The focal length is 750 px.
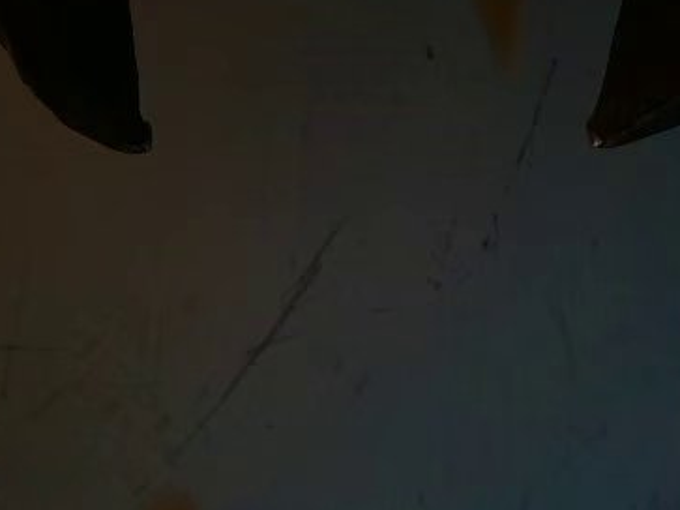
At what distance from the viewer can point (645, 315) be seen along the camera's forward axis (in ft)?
0.462

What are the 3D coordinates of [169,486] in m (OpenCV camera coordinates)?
(-0.034, 0.047, 0.150)

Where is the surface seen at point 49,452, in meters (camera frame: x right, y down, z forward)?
(-0.059, 0.040, 0.148)

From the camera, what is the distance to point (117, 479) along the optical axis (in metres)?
0.149

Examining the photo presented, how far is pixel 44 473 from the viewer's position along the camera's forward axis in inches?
5.86

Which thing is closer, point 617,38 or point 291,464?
point 617,38

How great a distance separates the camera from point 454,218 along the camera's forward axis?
0.436 ft

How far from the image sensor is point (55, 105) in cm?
8.6

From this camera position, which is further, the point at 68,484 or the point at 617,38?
the point at 68,484

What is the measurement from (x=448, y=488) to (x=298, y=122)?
7.8 cm

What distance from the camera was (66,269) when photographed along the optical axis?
0.459ft

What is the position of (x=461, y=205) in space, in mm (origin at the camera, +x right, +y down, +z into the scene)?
(21, -9, 132)

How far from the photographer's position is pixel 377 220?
0.133 metres

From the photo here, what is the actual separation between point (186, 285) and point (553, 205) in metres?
0.068

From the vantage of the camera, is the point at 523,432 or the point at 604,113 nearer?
the point at 604,113

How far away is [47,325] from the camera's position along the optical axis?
143mm

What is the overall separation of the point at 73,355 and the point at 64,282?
15mm

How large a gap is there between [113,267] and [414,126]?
62 millimetres

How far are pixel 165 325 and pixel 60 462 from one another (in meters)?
0.037

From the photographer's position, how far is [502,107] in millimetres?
125

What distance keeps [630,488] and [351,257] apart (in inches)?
2.92
